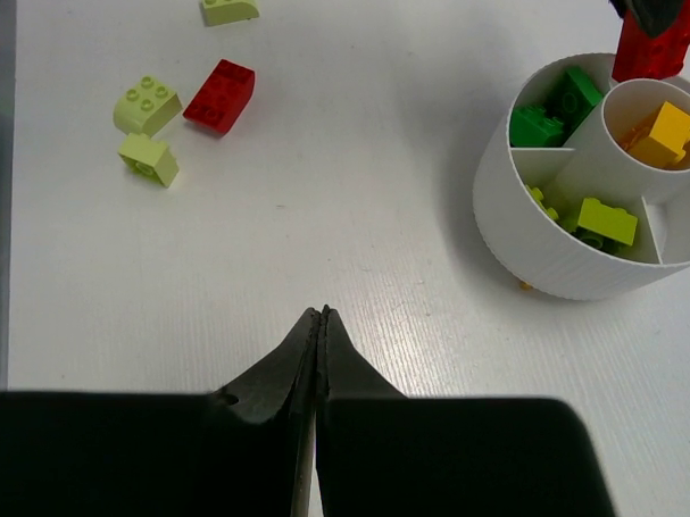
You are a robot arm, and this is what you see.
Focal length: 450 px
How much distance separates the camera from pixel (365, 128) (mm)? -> Roughly 377 mm from the viewpoint.
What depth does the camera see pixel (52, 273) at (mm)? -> I'd estimate 321 mm.
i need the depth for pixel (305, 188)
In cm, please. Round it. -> Maybe 35 cm.
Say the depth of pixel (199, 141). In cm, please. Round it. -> 37 cm.
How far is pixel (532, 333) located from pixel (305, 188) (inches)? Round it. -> About 8 in apart.
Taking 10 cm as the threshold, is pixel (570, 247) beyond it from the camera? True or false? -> true
